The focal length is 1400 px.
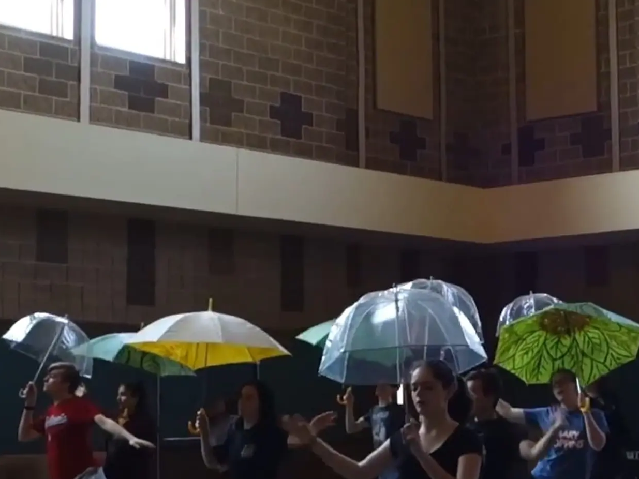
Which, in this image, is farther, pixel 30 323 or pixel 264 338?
pixel 30 323

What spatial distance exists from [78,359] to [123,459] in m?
1.18

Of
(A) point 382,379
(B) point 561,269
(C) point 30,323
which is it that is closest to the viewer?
(A) point 382,379

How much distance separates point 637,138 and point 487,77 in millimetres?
2377

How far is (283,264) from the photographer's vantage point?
1608cm

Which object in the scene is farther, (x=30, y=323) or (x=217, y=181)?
(x=217, y=181)

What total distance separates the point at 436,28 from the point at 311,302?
3869 mm

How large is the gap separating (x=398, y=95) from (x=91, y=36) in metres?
4.21

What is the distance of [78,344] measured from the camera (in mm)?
11605

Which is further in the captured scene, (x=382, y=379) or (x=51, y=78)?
(x=51, y=78)

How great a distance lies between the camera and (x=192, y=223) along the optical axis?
1523 centimetres

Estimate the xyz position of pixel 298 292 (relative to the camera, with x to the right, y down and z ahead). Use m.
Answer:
(-0.24, 0.61, 16.21)

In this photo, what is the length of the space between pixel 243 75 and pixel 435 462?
1054 cm

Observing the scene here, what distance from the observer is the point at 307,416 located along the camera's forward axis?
1633cm

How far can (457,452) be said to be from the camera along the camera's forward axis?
17.3ft

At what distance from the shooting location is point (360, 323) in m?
7.75

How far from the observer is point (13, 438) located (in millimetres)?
14112

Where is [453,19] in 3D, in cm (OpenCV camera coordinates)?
(169, -278, 1762)

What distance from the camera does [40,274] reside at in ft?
46.0

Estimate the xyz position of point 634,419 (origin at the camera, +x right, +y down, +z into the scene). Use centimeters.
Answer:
(387, 222, 1695)

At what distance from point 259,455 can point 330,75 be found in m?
9.27

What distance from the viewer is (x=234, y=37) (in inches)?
602

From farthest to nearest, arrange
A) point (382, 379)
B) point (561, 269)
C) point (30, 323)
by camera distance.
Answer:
point (561, 269) > point (30, 323) > point (382, 379)
